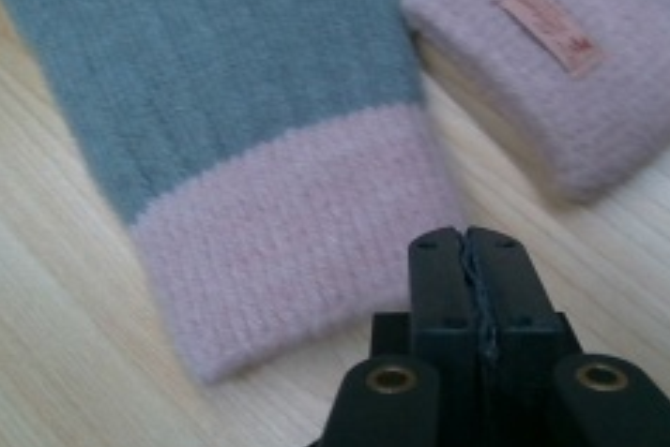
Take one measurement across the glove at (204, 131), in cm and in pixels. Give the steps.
True size ≈ 9.4 cm
Endpoints: (98, 185), (402, 32)
Size in the image = √((402 − 98)² + (185 − 32)²) = 340 px
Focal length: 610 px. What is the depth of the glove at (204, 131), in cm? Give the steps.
Depth = focal length × true size ÷ size in the image = 610 × 9.4 ÷ 340 = 16.9 cm
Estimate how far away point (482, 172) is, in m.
0.166
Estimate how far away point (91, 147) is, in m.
0.170
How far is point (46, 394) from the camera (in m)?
0.166
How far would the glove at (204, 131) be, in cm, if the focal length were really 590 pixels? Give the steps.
Depth = focal length × true size ÷ size in the image = 590 × 9.4 ÷ 340 = 16.3 cm
